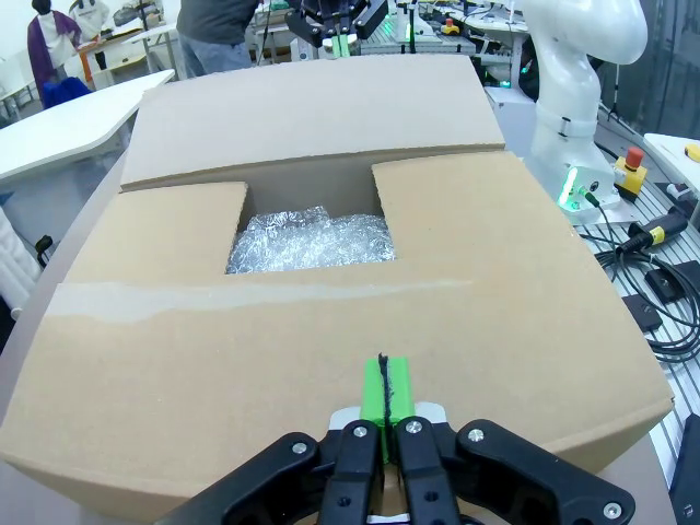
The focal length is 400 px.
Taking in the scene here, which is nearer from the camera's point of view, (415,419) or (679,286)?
(415,419)

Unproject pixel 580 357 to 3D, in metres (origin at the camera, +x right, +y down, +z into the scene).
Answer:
(0.110, 0.042, 0.163)

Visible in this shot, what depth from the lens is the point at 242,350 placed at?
0.18m

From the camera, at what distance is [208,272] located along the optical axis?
0.736 ft

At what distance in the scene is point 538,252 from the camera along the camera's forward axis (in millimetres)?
217

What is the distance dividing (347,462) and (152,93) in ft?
1.28

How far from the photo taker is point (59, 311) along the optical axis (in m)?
0.20

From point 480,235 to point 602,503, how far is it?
185mm

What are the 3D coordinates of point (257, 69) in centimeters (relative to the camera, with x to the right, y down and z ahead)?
(-8.8, -19.3, 34.8)

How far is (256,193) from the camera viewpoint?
0.33 meters

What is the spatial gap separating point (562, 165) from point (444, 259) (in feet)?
1.68

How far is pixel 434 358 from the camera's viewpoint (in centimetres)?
17.1

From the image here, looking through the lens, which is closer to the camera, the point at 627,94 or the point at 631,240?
the point at 631,240

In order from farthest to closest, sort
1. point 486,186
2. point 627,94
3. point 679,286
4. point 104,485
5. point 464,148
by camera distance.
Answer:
point 627,94
point 679,286
point 464,148
point 486,186
point 104,485

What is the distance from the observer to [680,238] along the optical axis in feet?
1.87

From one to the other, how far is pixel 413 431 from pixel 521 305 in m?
0.12

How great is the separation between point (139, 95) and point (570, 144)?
108.3 centimetres

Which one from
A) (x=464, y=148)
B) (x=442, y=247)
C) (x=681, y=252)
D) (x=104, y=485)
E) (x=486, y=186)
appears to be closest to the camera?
(x=104, y=485)

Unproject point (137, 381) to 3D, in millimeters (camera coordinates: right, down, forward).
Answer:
(-101, 55, 168)

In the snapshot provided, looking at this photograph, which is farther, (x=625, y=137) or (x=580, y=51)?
(x=625, y=137)

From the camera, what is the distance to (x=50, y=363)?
0.17 meters

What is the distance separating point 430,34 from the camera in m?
1.79

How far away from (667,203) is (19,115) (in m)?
5.18
